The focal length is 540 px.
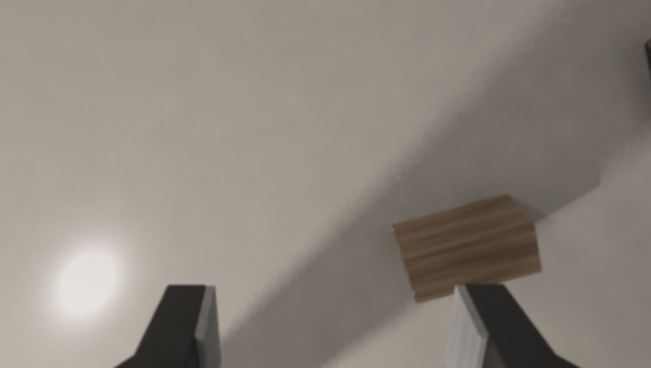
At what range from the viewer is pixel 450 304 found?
0.430 metres

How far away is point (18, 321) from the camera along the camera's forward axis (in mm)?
415

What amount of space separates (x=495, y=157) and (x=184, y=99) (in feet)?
0.709

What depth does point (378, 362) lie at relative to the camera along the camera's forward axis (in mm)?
451

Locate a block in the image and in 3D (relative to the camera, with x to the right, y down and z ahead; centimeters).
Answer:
[467,247], at (9.1, 4.1, 35.2)

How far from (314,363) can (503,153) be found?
0.740 ft

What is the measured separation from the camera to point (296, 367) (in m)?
0.449

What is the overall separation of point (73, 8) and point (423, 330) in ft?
1.138

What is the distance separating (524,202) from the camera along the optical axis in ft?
1.298

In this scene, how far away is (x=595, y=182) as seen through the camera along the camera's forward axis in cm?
39.2

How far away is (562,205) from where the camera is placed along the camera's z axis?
0.398 metres

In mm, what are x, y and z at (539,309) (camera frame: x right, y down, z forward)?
(167, 98, 436)

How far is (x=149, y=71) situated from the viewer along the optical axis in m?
0.340

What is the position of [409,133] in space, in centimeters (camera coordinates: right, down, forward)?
(5.7, -3.5, 36.8)
